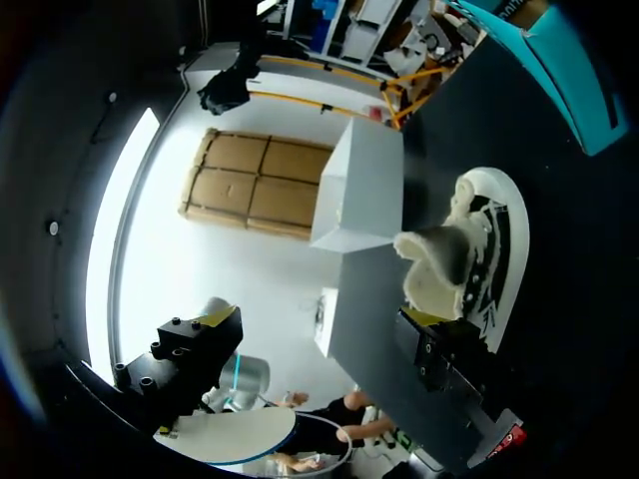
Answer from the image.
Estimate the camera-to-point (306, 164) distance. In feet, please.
5
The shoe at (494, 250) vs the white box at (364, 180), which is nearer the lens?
shoe
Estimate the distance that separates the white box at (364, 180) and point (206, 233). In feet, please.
5
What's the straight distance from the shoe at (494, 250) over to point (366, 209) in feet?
1
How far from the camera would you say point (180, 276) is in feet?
5
